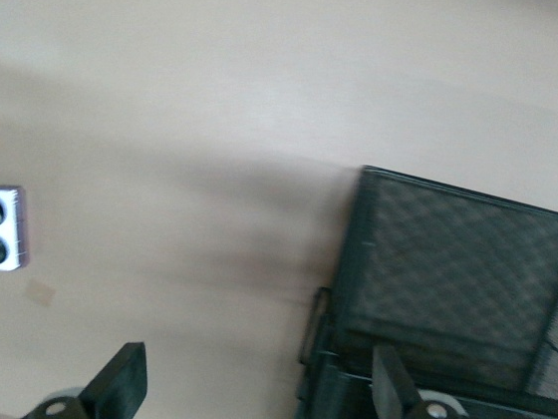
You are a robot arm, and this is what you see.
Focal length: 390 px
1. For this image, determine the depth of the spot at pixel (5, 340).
433 millimetres
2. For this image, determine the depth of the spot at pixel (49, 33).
378 millimetres
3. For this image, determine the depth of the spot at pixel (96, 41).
378 millimetres
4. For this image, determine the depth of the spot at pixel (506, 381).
416 millimetres
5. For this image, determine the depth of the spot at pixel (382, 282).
405 millimetres
